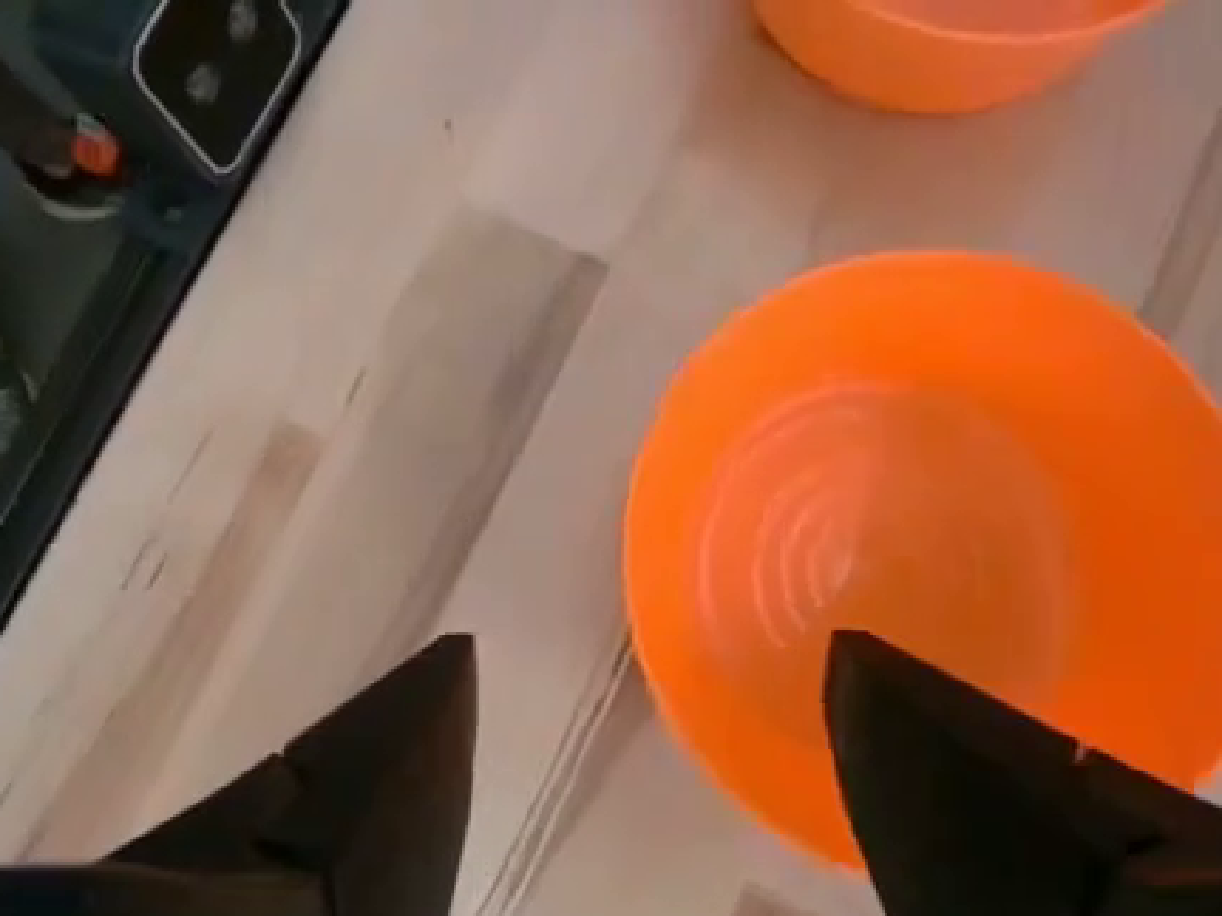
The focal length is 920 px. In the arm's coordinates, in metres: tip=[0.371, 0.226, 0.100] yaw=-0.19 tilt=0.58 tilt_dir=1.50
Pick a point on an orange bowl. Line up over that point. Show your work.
Orange bowl: at (945, 477)
Going straight down, the gripper lands at: (657, 687)
Error right in the image: about 0.069 m
Error up in the image: about 0.049 m
Image right, in the arm's axes = (cos(yaw), sin(yaw)) = (cos(-0.19), sin(-0.19)) = (0.982, -0.189)
Image up, in the arm's axes = (-sin(yaw), cos(yaw)) = (0.189, 0.982)
Move = error right * image right + error up * image up = 0.069 * (0.982, -0.189) + 0.049 * (0.189, 0.982) = (0.077, 0.035) m
Goal = tip + move = (0.371, 0.226) + (0.077, 0.035) = (0.448, 0.261) m
Distance to move = sqrt(0.077^2 + 0.035^2) = 0.085 m
Lined up to begin with (within 0.02 m)? 0.085 >= 0.02, so no
